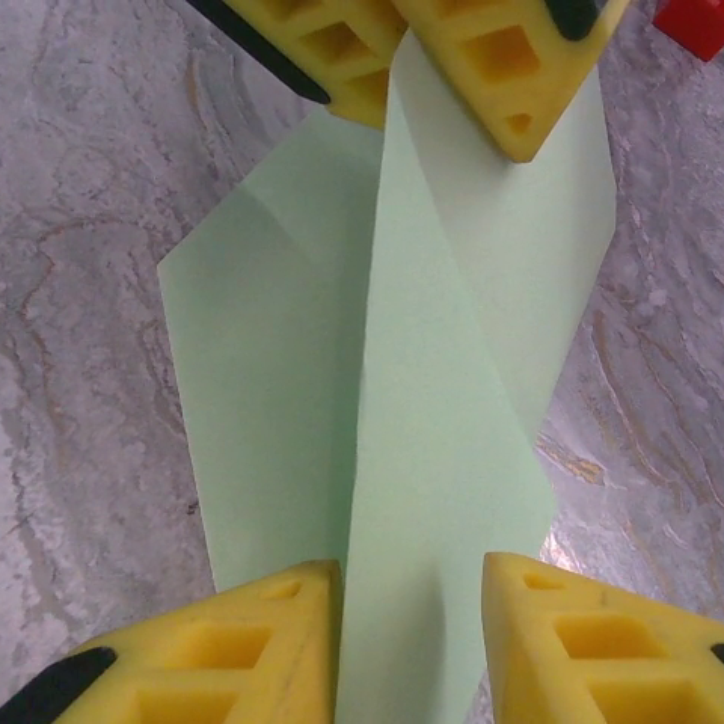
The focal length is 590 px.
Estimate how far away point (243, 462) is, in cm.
12.0
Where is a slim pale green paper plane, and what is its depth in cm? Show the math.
Position in the image: (340, 350)
Edge pixels: (170, 336), (542, 413)
Size in pixels = √((542 - 170)² + (413 - 336)²) = 380 px
Real size ≈ 8.8 cm
Depth = focal length × real size / size in pixels = 590 × 8.8 / 380 = 13.7 cm
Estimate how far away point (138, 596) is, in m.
0.106
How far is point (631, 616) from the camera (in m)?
0.071
